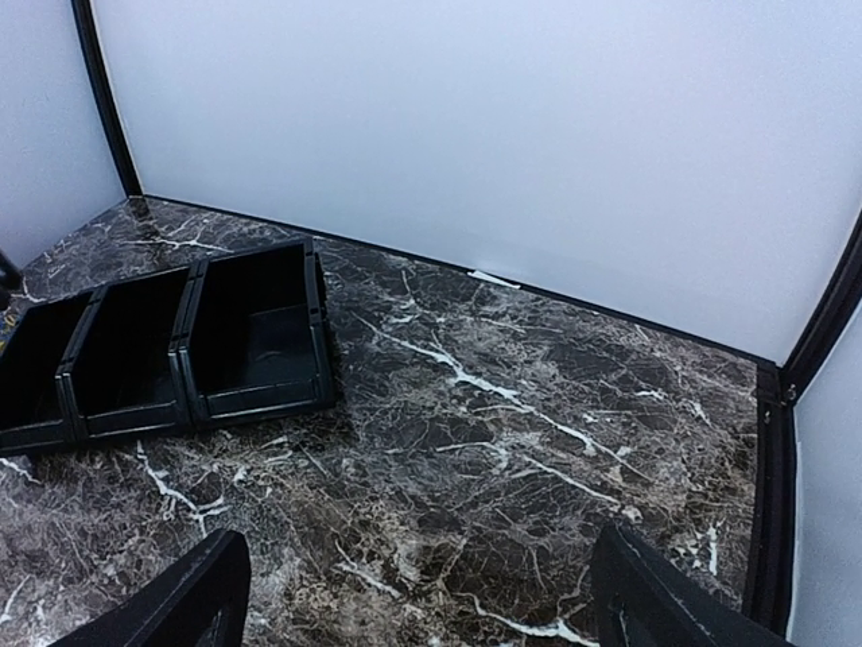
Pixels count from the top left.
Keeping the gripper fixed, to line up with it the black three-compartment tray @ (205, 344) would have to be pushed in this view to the right.
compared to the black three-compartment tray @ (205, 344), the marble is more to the right in this shot.
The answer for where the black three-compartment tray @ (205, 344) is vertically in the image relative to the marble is up.
